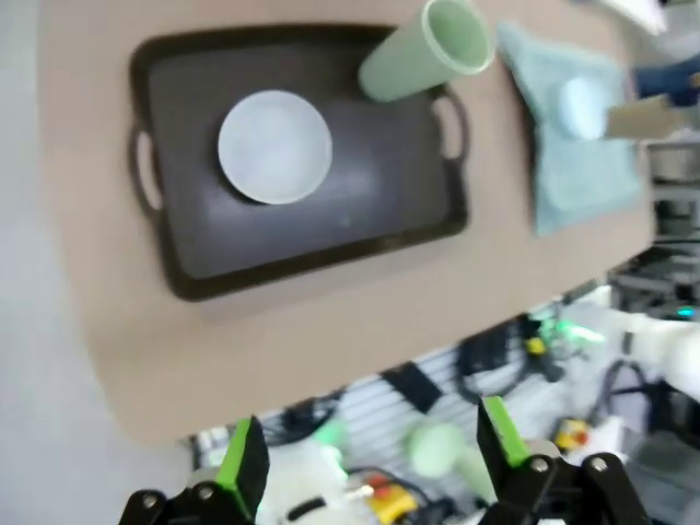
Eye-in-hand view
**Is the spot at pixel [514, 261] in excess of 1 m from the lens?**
No

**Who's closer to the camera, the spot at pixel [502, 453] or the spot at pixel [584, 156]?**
spot at pixel [502, 453]

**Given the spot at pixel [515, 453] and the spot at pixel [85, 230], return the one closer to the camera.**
spot at pixel [515, 453]

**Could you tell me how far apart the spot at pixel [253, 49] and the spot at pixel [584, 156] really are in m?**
0.651

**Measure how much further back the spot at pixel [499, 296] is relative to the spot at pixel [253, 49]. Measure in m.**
0.270

